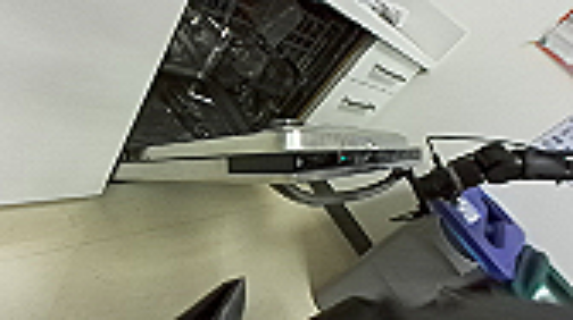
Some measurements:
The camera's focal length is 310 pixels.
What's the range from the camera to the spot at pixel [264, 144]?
Approximately 47.6 centimetres.

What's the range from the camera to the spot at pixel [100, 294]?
Approximately 82.1 centimetres.

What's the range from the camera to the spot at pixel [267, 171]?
Approximately 49.1 centimetres.

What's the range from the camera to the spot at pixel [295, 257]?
Approximately 128.9 centimetres.

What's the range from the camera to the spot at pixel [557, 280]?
Approximately 98.3 centimetres.

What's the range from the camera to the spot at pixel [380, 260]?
Approximately 107.2 centimetres.

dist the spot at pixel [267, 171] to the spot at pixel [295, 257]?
Approximately 88.9 centimetres.

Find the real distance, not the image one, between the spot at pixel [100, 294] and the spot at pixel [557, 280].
Approximately 136.5 centimetres.

